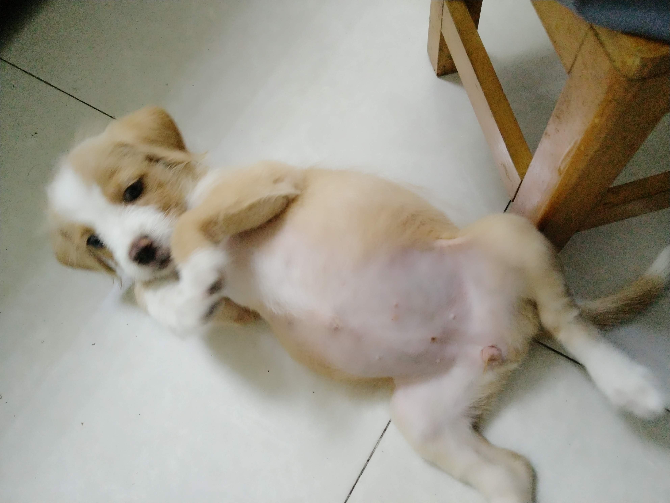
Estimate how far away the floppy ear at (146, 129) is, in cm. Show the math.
Edges: (105, 131), (186, 148)
Physical span ≈ 7.9 cm
Apparent span = √((186 - 105)² + (148 - 131)²) = 83 px
Focal length ≈ 520 px
Distance from the camera = focal length × physical span / apparent span = 520 × 7.9 / 83 = 49.5 cm
